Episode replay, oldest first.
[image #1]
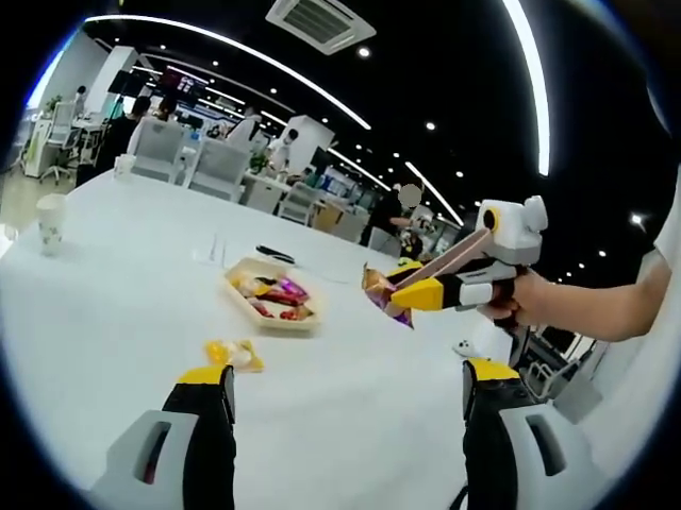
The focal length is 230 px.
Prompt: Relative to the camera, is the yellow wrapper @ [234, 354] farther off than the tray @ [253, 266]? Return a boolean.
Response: False

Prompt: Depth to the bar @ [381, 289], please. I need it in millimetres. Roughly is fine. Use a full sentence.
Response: Measured from the camera, the bar @ [381, 289] is 203 mm away.

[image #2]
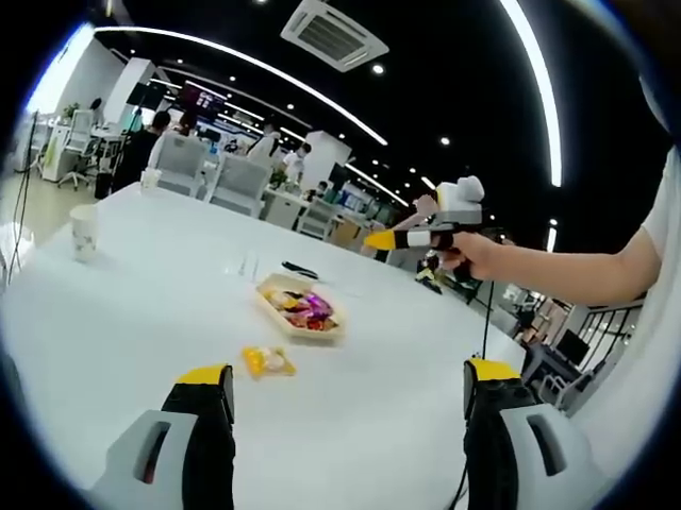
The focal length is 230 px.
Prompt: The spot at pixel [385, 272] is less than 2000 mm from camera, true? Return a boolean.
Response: True

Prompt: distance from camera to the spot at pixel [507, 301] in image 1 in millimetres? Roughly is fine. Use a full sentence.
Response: The spot at pixel [507, 301] in image 1 has a depth from the camera of 203 mm.

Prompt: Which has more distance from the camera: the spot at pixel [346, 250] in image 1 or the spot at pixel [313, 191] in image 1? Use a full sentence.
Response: Seen from the camera, of the spot at pixel [313, 191] in image 1 and the spot at pixel [346, 250] in image 1 the further one is the spot at pixel [313, 191] in image 1.

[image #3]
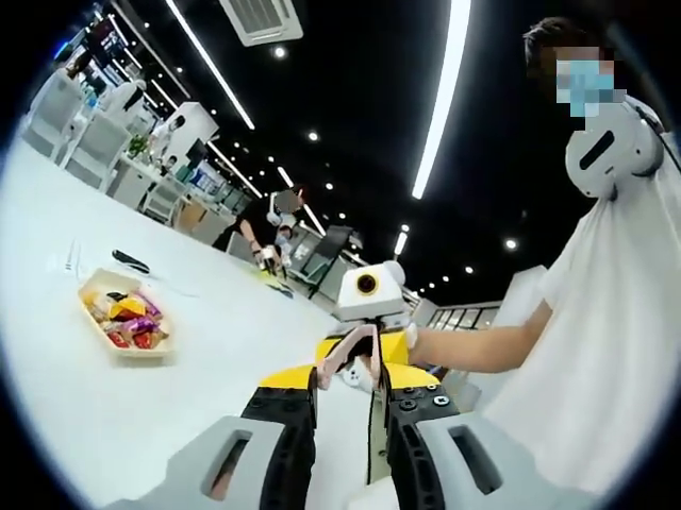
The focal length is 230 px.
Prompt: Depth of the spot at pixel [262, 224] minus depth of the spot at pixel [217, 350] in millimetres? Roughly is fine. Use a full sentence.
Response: Subtracting the depth of the spot at pixel [217, 350] from that of the spot at pixel [262, 224] gives 1119 mm.

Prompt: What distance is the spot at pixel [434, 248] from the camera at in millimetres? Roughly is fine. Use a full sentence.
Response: The scene depth at the spot at pixel [434, 248] is 4550 mm.

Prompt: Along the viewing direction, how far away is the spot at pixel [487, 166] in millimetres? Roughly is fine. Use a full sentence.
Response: The spot at pixel [487, 166] lies at roughly 2063 mm from the camera.

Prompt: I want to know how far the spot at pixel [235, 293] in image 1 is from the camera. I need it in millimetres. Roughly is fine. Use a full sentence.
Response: Looking through the camera, the spot at pixel [235, 293] in image 1 is about 331 mm away.

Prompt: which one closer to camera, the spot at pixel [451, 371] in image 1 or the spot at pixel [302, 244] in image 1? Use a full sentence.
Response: The nearer to the camera, of the spot at pixel [451, 371] in image 1 and the spot at pixel [302, 244] in image 1, is the spot at pixel [451, 371] in image 1.

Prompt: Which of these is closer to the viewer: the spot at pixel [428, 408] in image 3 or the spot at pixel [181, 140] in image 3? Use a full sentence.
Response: Of the spot at pixel [428, 408] in image 3 and the spot at pixel [181, 140] in image 3, the camera is closer to the spot at pixel [428, 408] in image 3.

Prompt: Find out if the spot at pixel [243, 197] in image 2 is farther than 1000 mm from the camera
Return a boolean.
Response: True

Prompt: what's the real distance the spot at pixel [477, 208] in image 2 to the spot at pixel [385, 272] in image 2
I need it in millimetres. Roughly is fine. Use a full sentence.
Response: The actual distance between the spot at pixel [477, 208] in image 2 and the spot at pixel [385, 272] in image 2 is close to 1064 mm.

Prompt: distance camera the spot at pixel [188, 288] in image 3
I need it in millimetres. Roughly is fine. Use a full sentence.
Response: The estimated depth of the spot at pixel [188, 288] in image 3 from the camera is 541 mm.

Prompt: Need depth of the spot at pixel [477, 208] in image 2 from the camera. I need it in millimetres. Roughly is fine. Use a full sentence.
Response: Relative to the camera, the spot at pixel [477, 208] in image 2 sits at a depth of 281 mm.

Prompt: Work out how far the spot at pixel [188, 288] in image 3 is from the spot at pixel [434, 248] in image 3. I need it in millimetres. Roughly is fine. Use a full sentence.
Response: A string stretched from the spot at pixel [188, 288] in image 3 to the spot at pixel [434, 248] in image 3 would measure 4667 mm.

